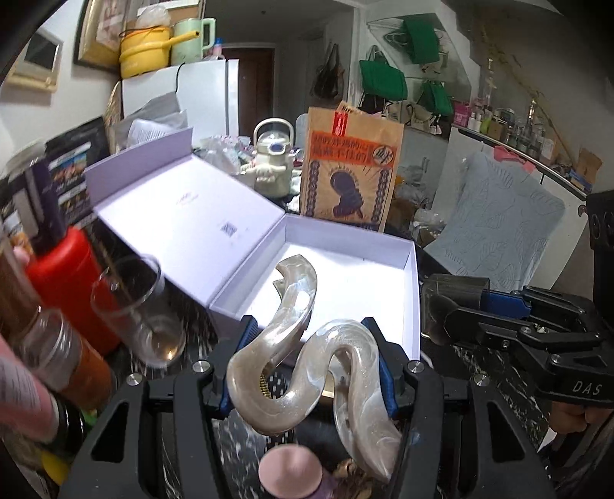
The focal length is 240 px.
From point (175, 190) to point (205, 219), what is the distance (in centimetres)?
7.5

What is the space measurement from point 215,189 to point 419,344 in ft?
1.150

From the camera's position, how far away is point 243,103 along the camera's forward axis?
3053mm

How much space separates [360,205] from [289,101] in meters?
3.221

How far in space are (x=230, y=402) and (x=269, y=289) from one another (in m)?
0.266

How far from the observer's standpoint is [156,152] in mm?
290

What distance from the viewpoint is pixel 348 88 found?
158.3 centimetres

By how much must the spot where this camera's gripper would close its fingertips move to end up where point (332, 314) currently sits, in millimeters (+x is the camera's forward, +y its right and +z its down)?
(170, 34, 37)

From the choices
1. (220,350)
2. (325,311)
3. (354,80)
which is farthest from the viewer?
(354,80)

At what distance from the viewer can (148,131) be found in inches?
15.33

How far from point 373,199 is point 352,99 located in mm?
1763

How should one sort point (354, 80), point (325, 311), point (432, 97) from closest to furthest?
point (325, 311) < point (354, 80) < point (432, 97)

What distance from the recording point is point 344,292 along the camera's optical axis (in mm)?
332

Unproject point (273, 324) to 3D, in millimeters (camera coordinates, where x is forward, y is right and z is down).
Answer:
(97, -14, 27)

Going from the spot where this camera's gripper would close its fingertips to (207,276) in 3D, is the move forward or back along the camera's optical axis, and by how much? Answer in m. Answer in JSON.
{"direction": "forward", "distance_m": 0.119}

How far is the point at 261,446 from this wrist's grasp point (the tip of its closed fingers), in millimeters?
152

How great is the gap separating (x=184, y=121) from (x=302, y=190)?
392mm

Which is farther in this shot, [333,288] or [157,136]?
[157,136]

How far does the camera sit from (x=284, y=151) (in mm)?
495

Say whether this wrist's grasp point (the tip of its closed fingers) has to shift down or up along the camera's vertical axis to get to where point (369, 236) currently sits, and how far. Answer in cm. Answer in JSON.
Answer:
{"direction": "up", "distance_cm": 7.3}

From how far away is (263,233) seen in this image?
0.335m

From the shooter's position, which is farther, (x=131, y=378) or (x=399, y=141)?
(x=399, y=141)

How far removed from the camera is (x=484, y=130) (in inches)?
42.51

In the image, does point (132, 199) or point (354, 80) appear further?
point (354, 80)

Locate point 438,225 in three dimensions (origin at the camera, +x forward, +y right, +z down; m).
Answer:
(1.524, 0.970, -0.252)

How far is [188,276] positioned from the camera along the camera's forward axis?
237 millimetres

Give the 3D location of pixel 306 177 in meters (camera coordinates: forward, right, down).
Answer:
(0.353, 0.001, -0.128)
